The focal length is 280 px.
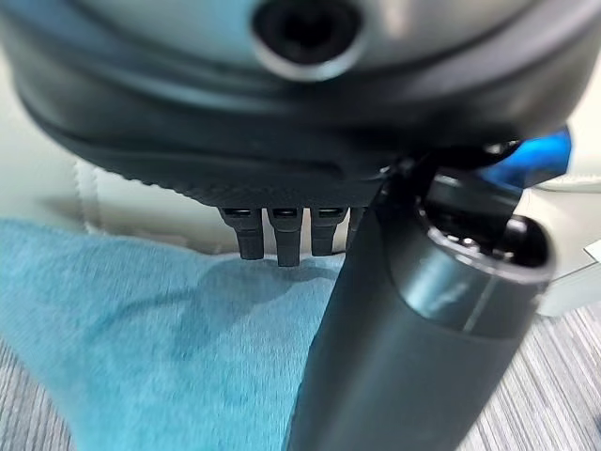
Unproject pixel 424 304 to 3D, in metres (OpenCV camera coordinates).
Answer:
(0.025, 0.016, 0.065)

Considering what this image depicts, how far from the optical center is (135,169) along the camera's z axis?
0.244ft

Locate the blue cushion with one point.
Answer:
(131,329)

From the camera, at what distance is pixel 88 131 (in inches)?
2.50

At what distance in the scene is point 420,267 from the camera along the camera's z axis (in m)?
0.065

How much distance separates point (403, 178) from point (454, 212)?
15mm

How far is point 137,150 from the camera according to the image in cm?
6.8

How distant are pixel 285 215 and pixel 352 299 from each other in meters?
0.053

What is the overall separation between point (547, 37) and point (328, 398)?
0.316 feet

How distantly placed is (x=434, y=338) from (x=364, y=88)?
5.7 cm

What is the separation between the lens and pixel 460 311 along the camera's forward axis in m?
0.063

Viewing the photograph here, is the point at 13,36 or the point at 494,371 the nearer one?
the point at 13,36

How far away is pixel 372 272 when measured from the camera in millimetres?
75

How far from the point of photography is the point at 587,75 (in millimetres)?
56

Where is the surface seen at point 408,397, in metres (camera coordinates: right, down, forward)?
(0.025, 0.043, 0.077)

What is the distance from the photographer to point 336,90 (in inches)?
2.06

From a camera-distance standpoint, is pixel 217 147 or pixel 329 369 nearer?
pixel 217 147
